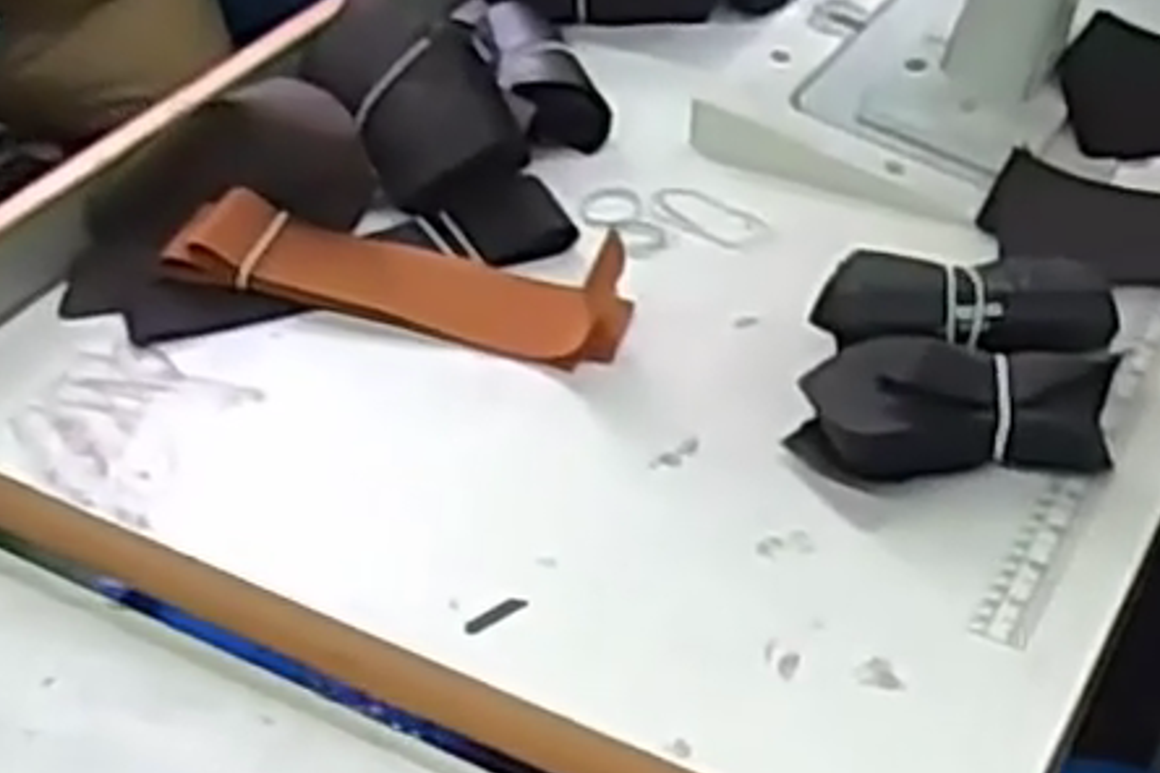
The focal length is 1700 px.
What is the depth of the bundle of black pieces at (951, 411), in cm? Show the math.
Edge pixels: (786, 441), (1107, 441)
Physical size ≈ 14.2 cm
Size in pixels = 1107 - 786 = 321 px
Depth = focal length × physical size / size in pixels = 1700 × 14.2 / 321 = 75.2 cm
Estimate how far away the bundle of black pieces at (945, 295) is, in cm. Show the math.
Edge pixels: (817, 297), (1117, 309)
Physical size ≈ 14.4 cm
Size in pixels = √((1117 - 817)² + (309 - 297)²) = 300 px
Depth = focal length × physical size / size in pixels = 1700 × 14.4 / 300 = 81.6 cm
